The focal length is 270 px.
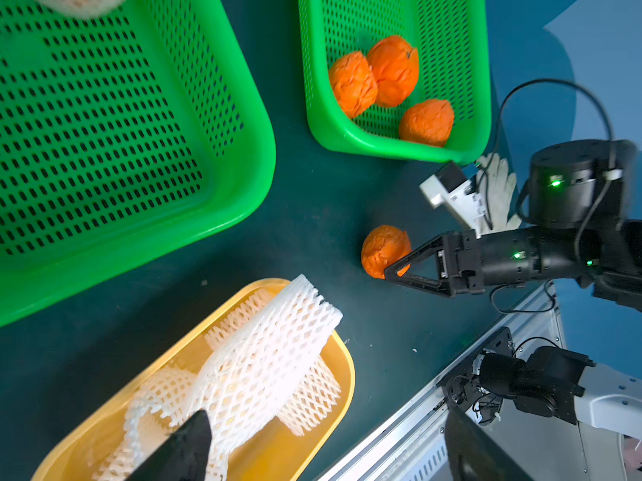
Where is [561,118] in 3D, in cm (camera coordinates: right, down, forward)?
(45.5, -21.4, 51.2)

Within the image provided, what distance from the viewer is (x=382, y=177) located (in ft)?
1.30

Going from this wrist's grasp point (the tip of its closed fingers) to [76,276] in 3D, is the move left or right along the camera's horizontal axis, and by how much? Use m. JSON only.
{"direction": "left", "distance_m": 0.151}

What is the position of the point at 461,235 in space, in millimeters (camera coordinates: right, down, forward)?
(148, -4, 280)

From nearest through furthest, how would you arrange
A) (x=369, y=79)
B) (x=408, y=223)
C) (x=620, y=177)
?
1. (x=620, y=177)
2. (x=369, y=79)
3. (x=408, y=223)

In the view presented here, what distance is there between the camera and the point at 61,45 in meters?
0.24

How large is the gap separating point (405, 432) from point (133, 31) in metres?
0.55

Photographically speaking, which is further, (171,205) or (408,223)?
(408,223)

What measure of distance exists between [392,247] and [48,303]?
30.5cm

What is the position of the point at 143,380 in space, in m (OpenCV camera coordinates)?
(-0.136, 0.101, 0.205)

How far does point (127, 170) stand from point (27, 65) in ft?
0.32

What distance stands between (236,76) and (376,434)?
1.393 feet

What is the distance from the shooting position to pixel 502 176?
520mm

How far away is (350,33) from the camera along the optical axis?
38.1 cm

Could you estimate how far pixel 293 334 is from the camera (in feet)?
0.70

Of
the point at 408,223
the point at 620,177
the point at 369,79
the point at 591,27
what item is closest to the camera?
the point at 620,177

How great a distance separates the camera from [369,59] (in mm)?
347

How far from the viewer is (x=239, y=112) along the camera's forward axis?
22.1cm

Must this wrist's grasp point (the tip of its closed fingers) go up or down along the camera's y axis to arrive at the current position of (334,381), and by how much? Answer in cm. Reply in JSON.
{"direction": "down", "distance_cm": 8.4}

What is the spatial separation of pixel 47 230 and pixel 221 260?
136 millimetres

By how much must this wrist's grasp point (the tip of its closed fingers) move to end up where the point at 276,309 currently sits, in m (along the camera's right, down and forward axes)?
(-0.038, -0.003, 0.127)

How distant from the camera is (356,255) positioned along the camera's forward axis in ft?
1.20

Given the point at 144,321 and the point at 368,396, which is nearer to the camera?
the point at 144,321

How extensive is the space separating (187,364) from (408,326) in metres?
0.30

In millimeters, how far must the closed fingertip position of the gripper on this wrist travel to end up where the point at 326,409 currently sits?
198

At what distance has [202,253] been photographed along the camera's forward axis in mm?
282

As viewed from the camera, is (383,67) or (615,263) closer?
(615,263)
